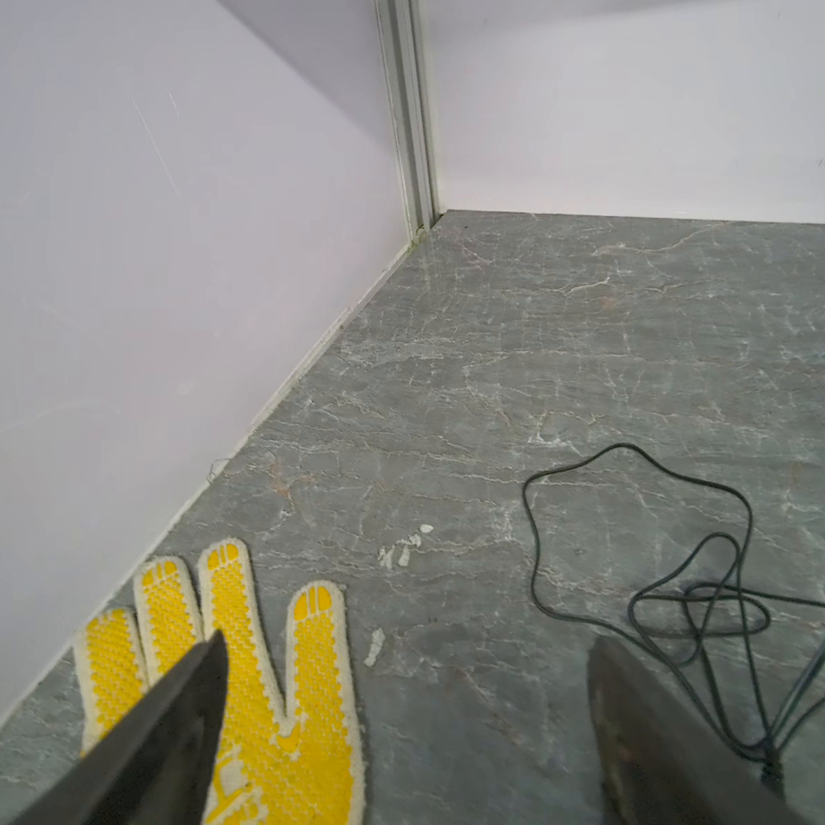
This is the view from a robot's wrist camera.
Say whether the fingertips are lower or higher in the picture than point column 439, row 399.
lower
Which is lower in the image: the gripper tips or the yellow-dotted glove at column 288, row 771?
the yellow-dotted glove at column 288, row 771
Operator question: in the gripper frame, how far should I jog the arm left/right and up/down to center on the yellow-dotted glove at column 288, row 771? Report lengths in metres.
left 0.046 metres, then down 0.138 metres
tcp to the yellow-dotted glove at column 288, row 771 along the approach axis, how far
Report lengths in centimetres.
~5.4 centimetres
